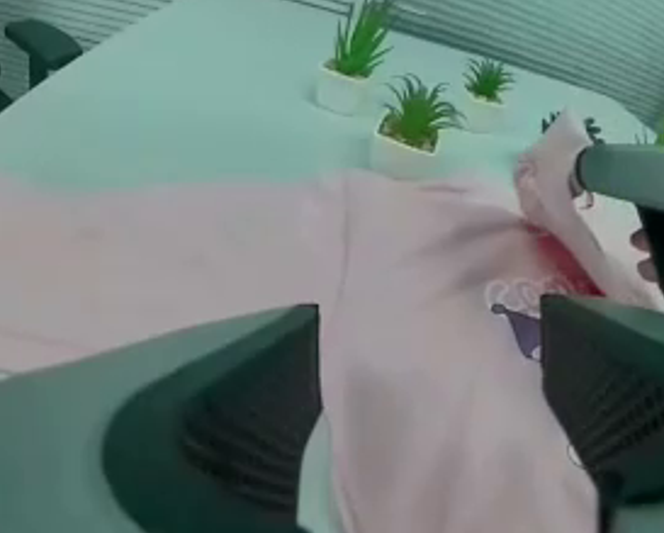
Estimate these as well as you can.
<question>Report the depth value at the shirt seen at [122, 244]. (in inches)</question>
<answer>8.5</answer>
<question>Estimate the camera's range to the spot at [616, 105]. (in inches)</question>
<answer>25.8</answer>
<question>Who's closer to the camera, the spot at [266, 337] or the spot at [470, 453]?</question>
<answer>spot at [266, 337]</answer>
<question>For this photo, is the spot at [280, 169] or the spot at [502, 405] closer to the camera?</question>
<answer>spot at [502, 405]</answer>
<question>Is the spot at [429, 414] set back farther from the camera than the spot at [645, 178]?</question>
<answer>yes</answer>
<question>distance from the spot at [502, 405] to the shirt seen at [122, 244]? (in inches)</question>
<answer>9.0</answer>
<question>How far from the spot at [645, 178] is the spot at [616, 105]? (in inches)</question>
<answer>32.8</answer>
